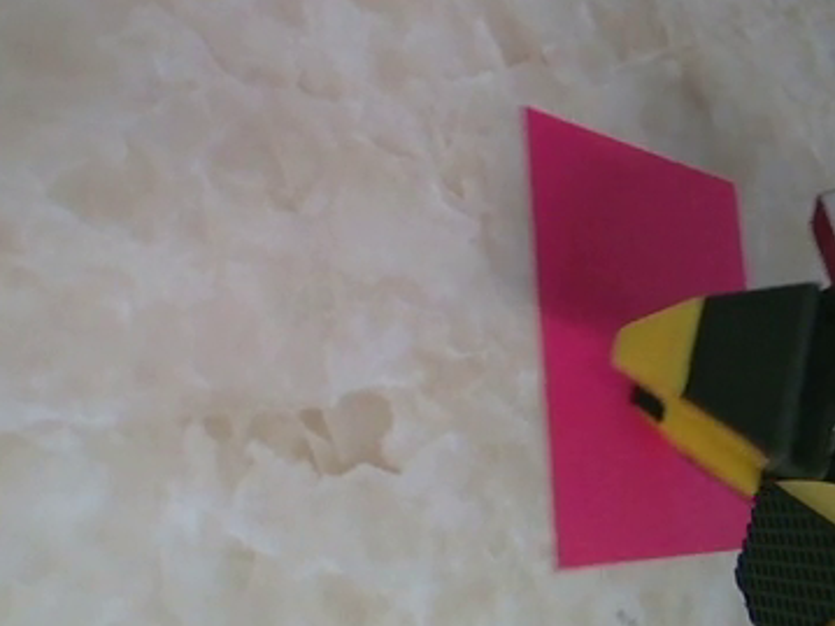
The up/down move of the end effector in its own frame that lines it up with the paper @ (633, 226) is 13.6 centimeters down.
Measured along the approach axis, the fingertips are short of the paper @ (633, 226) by 31.5 centimeters.
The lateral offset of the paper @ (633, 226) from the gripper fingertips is 16.1 centimeters to the right.
